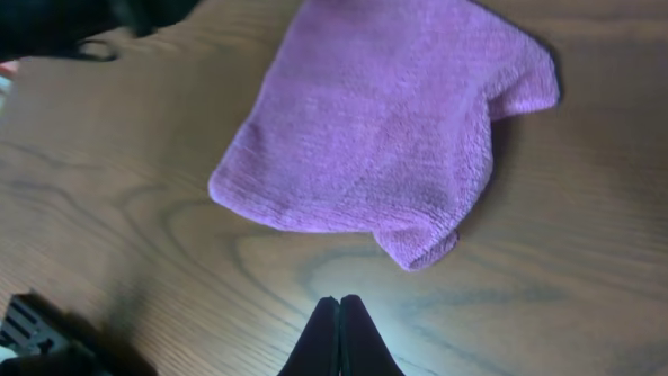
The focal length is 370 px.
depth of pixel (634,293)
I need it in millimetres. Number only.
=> 221
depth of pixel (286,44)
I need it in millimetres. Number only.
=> 395
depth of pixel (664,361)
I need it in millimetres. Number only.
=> 208
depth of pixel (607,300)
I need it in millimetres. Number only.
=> 226
